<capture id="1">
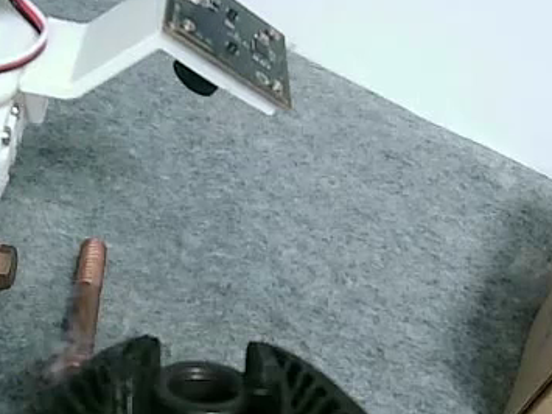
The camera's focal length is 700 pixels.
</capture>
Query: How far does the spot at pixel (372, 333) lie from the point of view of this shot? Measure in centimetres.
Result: Approx. 28.1 cm
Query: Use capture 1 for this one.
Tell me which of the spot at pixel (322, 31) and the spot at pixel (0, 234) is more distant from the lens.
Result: The spot at pixel (322, 31)
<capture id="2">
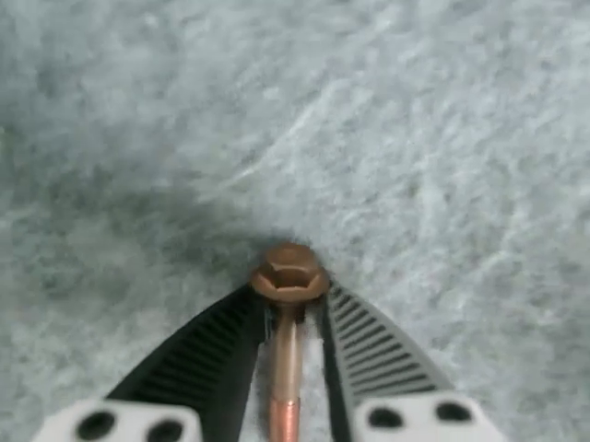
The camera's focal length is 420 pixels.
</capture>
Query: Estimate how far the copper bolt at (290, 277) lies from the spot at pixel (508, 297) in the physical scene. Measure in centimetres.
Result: Approx. 5.6 cm
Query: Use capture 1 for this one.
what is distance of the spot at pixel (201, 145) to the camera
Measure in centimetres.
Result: Approx. 34.8 cm
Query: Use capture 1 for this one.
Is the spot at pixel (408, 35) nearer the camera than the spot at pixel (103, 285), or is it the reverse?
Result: The spot at pixel (103, 285)
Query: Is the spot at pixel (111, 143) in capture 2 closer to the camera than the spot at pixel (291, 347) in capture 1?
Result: Yes
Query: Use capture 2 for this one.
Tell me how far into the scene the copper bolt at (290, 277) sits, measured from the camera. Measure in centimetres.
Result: Approx. 10.4 cm
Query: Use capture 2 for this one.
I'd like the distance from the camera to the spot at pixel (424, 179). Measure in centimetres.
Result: Approx. 9.8 cm
